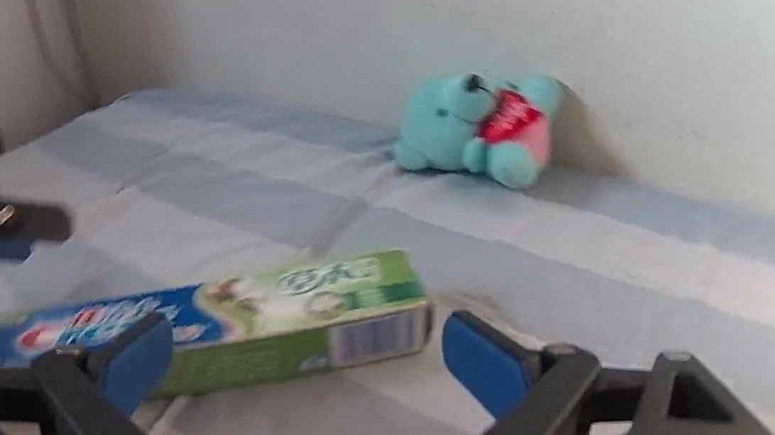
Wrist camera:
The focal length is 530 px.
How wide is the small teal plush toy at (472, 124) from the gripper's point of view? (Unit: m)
0.059m

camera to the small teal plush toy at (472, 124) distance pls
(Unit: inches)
12.7in

